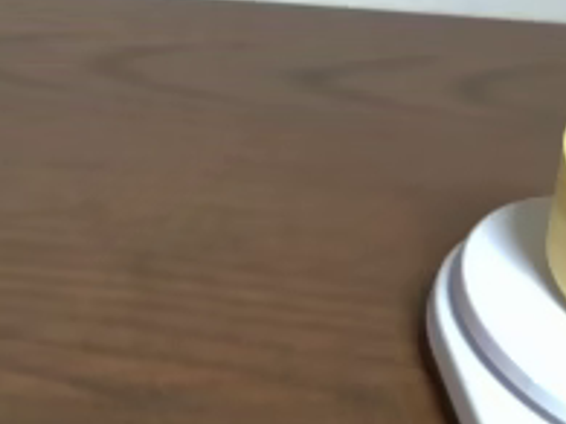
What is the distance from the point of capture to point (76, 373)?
32.1cm

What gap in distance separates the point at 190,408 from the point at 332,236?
0.423 ft

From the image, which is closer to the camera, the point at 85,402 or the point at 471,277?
the point at 85,402

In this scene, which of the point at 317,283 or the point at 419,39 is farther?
the point at 419,39

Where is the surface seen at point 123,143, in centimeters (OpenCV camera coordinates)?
(-7.7, -3.3, 45.5)

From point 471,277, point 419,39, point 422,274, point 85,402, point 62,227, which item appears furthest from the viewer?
point 419,39

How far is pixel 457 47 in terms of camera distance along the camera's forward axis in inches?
24.53

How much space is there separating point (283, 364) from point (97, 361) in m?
0.07

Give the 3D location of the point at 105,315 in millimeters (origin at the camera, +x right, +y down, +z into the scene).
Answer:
(-66, 39, 350)

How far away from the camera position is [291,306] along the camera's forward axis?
14.93 inches

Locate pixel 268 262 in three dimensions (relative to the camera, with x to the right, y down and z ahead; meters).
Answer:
(-0.007, 0.021, 0.398)

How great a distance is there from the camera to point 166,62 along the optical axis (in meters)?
0.53

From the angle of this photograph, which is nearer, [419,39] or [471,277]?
[471,277]

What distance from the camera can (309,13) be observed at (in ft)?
2.06

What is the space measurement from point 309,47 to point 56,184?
218 millimetres

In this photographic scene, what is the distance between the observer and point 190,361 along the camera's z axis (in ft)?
1.11

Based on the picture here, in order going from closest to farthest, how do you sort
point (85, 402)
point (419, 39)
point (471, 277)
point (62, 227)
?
point (85, 402) → point (471, 277) → point (62, 227) → point (419, 39)

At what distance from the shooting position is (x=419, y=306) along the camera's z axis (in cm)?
39.7

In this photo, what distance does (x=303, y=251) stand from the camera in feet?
1.35

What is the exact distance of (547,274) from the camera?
359mm

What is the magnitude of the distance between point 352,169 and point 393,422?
166 millimetres

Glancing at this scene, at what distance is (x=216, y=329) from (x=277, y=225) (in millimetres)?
80

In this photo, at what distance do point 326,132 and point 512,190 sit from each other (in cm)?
9.3
